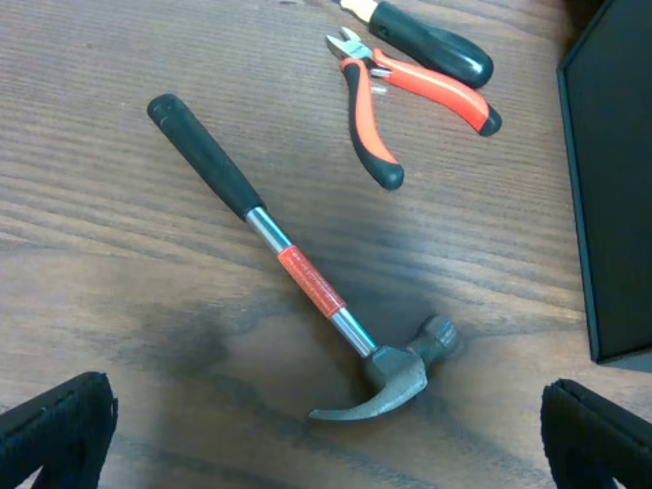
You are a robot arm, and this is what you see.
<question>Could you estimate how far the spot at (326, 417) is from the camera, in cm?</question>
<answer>16.7 cm.</answer>
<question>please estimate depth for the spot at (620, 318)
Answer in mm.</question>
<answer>179 mm.</answer>
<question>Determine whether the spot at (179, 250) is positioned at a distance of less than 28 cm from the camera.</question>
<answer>Yes.</answer>
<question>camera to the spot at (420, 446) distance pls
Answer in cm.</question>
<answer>16.9 cm.</answer>
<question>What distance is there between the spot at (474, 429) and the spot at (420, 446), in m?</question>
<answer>0.023 m.</answer>
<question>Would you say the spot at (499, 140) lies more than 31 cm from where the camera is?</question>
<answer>No.</answer>
